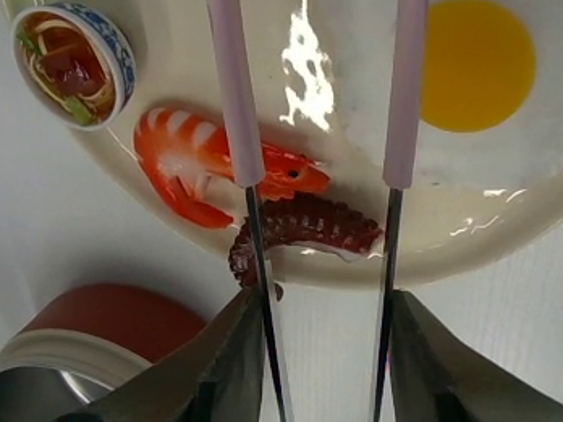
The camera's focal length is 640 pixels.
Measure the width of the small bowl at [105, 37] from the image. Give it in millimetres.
Something like 41 millimetres.
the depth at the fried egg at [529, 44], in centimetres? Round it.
Depth: 17 centimetres.
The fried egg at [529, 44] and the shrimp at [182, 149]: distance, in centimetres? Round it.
Around 12 centimetres.
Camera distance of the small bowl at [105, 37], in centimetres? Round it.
Maybe 19 centimetres.
